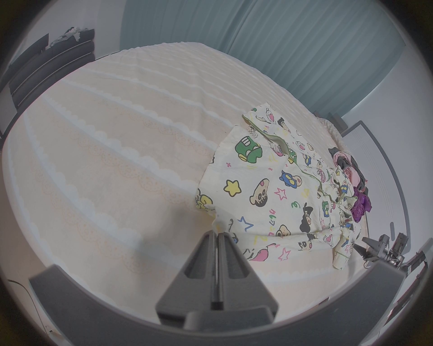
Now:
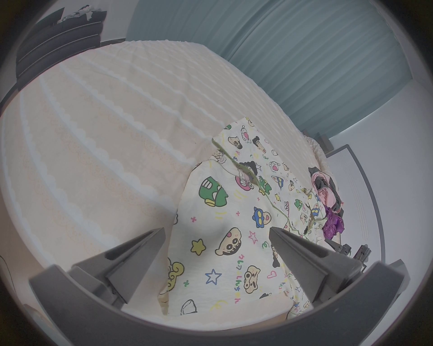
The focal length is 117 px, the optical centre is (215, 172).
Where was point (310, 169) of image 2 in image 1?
[330, 150]
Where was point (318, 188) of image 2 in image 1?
[342, 168]
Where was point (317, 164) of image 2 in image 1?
[335, 144]
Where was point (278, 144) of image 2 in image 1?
[297, 127]
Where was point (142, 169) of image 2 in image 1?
[179, 164]
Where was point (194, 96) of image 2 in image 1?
[210, 89]
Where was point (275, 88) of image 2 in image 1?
[279, 73]
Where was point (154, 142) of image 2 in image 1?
[185, 135]
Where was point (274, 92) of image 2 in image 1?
[279, 78]
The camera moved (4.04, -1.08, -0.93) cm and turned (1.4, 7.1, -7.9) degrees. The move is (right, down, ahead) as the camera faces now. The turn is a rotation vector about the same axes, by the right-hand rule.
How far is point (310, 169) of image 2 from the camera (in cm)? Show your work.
Same point in image 1: (330, 150)
Lens distortion: too large to triangulate
Depth by eye ~ 63.9 cm
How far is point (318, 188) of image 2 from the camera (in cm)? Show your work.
Same point in image 1: (342, 168)
Lens distortion: too large to triangulate
Depth by eye ~ 54.7 cm
